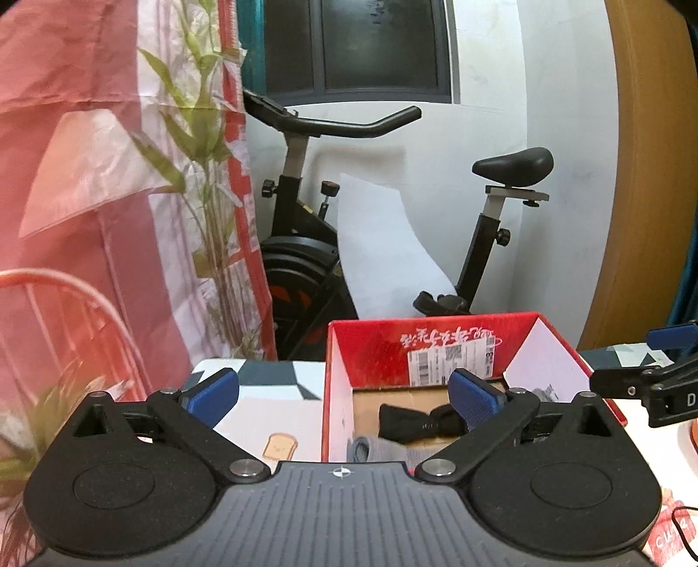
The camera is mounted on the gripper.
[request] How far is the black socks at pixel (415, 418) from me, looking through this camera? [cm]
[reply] 38.5 cm.
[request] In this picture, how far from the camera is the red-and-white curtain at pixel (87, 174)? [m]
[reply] 0.267 m.
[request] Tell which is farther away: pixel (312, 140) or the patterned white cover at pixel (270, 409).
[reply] Pixel (312, 140).
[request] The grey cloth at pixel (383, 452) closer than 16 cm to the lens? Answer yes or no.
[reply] No.
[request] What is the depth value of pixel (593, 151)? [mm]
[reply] 597 mm.
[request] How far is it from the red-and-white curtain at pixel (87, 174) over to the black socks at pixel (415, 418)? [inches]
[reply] 19.4 in.
